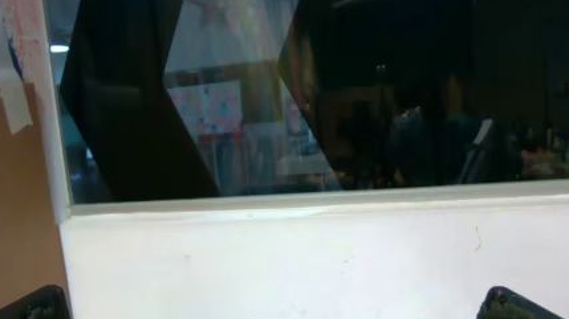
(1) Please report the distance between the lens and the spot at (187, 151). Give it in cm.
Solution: From where the picture was taken, the spot at (187, 151) is about 74.1cm away.
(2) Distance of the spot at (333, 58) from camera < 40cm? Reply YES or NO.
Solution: NO
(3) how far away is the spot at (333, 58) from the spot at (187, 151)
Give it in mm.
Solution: The distance from the spot at (187, 151) to the spot at (333, 58) is 290mm.
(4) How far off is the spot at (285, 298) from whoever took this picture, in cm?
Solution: Seen from the camera, the spot at (285, 298) lies at a depth of 70.0cm.
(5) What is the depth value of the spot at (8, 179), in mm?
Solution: Looking through the camera, the spot at (8, 179) is about 644mm away.
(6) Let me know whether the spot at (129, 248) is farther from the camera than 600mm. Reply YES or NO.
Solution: YES
